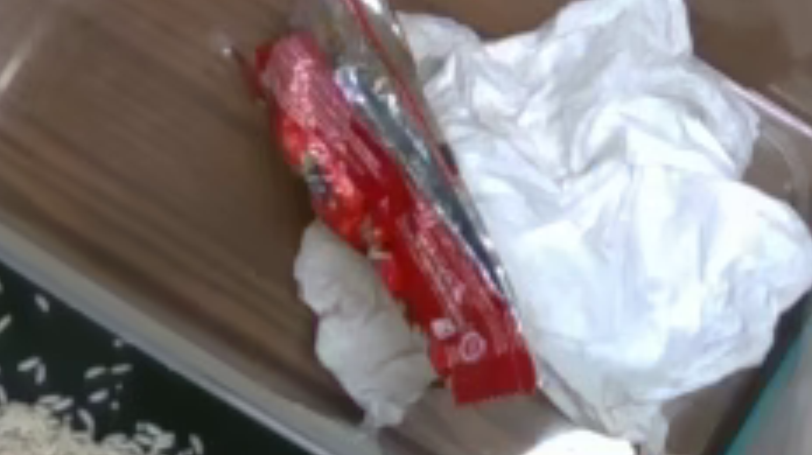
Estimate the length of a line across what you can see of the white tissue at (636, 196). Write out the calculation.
Actual size ~ 12.2 cm
Opposite edges: (562, 10), (711, 384)
Apparent size = sqrt((711 - 562)**2 + (384 - 10)**2) = 403 px
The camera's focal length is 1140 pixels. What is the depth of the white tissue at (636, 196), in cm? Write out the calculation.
Distance = focal length * actual size / apparent size = 1140 * 12.2 / 403 = 34.5 cm
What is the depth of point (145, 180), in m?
0.371
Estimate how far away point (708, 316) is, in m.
0.348
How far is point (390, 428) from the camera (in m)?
0.364
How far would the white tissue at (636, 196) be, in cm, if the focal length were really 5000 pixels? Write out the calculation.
Distance = focal length * actual size / apparent size = 5000 * 12.2 / 403 = 151.4 cm
